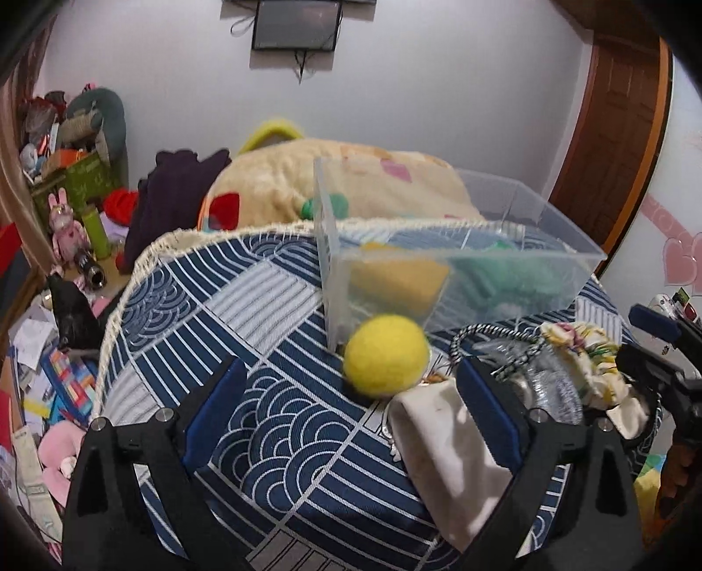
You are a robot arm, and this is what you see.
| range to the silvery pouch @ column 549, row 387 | 11.2 centimetres |
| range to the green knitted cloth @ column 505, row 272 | 15.2 centimetres |
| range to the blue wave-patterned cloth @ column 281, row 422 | 13.3 centimetres |
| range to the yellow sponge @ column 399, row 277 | 13.7 centimetres |
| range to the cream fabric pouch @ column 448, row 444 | 9.4 centimetres |
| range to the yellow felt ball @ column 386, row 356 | 12.8 centimetres |
